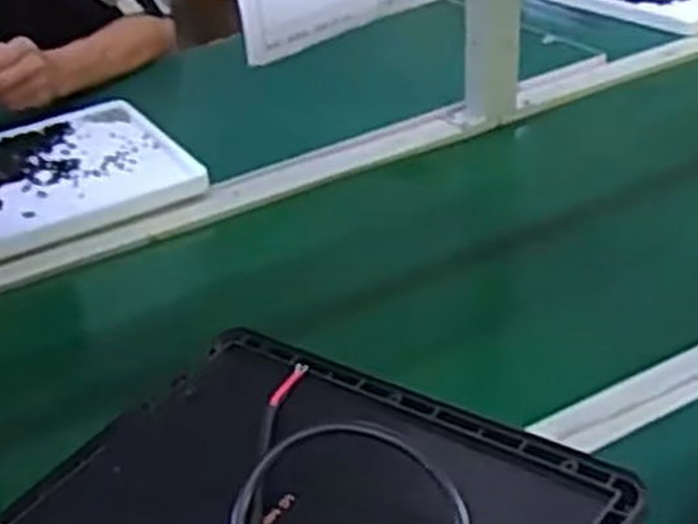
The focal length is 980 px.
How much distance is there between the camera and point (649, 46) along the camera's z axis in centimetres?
127.8

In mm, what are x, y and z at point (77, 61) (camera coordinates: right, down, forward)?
(-348, -256, 1253)

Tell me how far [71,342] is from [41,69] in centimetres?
44.6

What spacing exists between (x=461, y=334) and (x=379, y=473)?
0.808 meters

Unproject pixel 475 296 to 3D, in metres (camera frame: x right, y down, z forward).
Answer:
(0.140, 0.039, 1.106)

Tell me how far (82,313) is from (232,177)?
0.216 meters

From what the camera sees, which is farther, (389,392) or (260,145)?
(260,145)

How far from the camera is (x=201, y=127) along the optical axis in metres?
1.116

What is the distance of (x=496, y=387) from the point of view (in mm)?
1124

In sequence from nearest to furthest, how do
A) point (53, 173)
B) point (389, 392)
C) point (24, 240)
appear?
1. point (389, 392)
2. point (24, 240)
3. point (53, 173)

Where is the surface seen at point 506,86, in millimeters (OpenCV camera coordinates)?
(176, -197, 1132)

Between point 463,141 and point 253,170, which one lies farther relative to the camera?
point 463,141

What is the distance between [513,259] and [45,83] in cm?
60.7

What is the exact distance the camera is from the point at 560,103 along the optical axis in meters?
1.198

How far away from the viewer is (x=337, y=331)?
3.427 feet

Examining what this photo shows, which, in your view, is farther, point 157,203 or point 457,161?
point 457,161

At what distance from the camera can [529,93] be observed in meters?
1.180

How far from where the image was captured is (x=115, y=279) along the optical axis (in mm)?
936

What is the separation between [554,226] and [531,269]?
0.055 m

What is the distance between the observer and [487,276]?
1106 millimetres

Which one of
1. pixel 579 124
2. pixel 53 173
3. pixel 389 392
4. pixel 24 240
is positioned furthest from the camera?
pixel 579 124

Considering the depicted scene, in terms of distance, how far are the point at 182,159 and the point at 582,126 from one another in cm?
48.6

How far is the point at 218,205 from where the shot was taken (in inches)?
39.54
